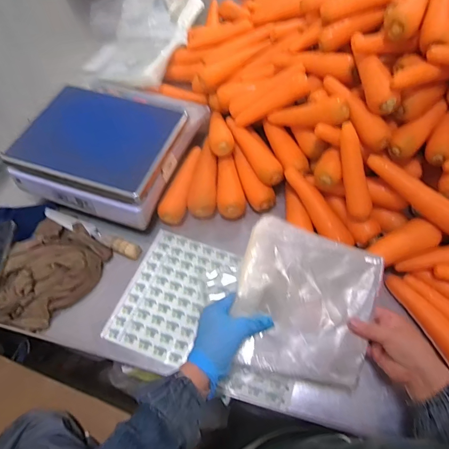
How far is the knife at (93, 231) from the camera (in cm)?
64.7
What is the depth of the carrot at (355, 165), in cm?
60.0
